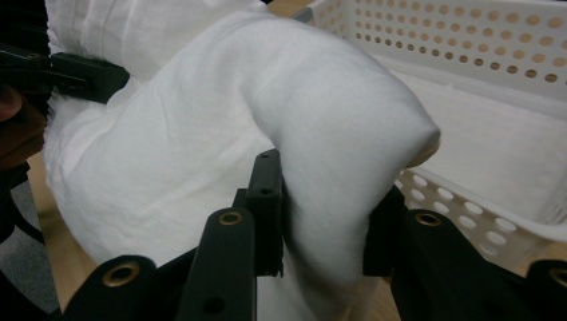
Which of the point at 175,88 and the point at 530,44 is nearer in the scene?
the point at 175,88

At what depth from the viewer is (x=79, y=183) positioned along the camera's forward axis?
14.8 centimetres

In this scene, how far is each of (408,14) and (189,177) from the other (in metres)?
0.307

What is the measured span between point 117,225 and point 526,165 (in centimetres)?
29.0

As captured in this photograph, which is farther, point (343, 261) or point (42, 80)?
point (42, 80)

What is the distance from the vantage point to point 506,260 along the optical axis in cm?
16.1

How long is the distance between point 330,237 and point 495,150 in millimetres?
236

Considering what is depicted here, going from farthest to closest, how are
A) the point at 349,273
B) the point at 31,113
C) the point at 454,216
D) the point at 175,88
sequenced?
the point at 31,113, the point at 454,216, the point at 175,88, the point at 349,273

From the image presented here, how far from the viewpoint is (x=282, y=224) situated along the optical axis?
9.3 centimetres

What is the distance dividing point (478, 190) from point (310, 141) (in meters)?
0.204

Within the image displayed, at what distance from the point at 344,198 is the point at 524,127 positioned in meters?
0.266

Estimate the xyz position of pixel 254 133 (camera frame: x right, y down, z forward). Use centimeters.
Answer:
(-1.1, -1.2, 11.9)

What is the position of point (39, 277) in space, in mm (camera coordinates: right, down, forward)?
(-879, 421, 1043)

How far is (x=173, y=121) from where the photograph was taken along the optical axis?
13.2 centimetres

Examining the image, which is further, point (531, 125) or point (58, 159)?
point (531, 125)

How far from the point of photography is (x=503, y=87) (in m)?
0.286

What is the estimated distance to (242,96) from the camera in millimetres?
121

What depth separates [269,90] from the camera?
4.12 inches

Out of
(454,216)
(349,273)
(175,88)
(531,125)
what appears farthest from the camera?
(531,125)

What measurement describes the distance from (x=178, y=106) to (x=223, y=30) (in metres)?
0.043

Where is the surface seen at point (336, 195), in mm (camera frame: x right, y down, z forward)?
(15, 10, 81)

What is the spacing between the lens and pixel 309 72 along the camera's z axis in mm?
92

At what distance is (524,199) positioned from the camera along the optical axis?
213 mm
